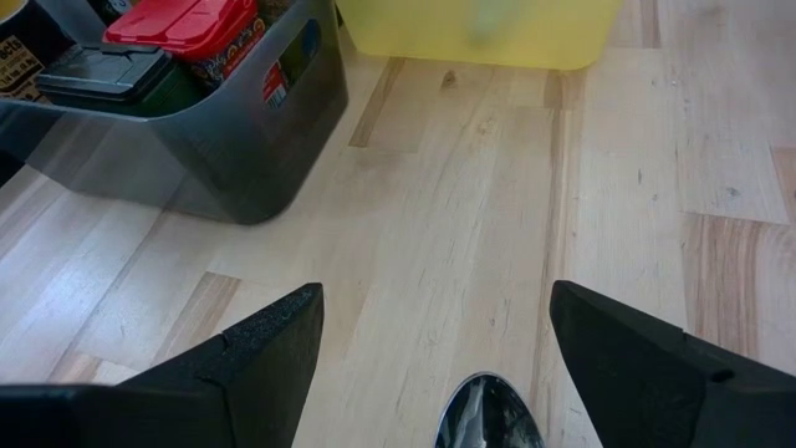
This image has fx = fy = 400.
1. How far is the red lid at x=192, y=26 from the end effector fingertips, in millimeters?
Right now, the red lid at x=192, y=26 is 161 mm from the gripper tips.
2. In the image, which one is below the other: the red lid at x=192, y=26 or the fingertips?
In the image, the fingertips are below the red lid at x=192, y=26.
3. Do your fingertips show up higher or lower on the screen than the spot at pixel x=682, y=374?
The fingertips are higher in the shot.
